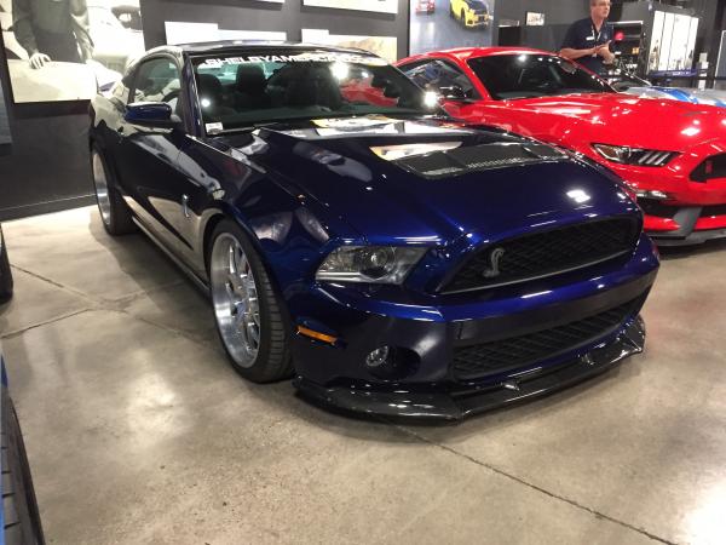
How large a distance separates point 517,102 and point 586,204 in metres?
2.43

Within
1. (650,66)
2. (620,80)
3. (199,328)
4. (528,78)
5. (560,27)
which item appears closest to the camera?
(199,328)

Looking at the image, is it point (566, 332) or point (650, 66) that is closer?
point (566, 332)

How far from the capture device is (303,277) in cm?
189

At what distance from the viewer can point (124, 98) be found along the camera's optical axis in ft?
12.8

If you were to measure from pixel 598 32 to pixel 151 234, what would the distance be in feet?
15.1

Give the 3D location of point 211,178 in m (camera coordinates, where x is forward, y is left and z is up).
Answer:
(2.38, 0.60, 0.37)

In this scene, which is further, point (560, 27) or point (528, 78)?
point (560, 27)

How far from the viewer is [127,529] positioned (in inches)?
65.0

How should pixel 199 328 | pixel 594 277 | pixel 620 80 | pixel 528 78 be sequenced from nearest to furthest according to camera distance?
pixel 594 277 → pixel 199 328 → pixel 528 78 → pixel 620 80

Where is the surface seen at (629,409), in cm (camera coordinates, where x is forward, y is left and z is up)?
(217, -96, -50)

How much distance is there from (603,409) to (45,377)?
2.21 m

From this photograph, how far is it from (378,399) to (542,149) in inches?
48.5

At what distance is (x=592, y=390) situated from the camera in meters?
2.29

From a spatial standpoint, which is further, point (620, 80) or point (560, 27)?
point (560, 27)

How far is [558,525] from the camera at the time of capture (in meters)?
1.64

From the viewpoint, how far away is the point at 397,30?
8.74 metres

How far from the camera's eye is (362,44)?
26.9 ft

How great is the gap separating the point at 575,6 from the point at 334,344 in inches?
523

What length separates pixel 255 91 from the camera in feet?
9.43

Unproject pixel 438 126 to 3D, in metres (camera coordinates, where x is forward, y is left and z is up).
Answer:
(2.74, -0.34, 0.66)

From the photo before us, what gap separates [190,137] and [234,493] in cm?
157

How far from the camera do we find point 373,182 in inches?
78.8
